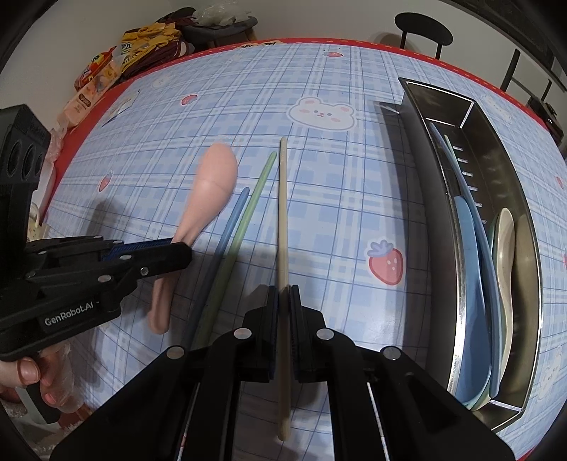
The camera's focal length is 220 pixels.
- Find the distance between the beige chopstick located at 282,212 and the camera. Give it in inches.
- 6.0 inches
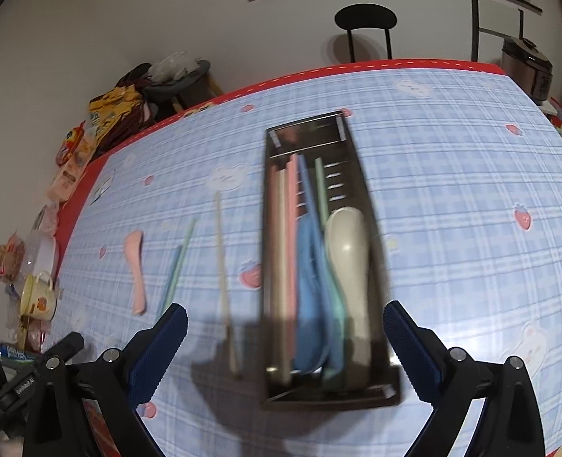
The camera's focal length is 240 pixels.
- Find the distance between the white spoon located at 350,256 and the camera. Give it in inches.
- 7.6 inches
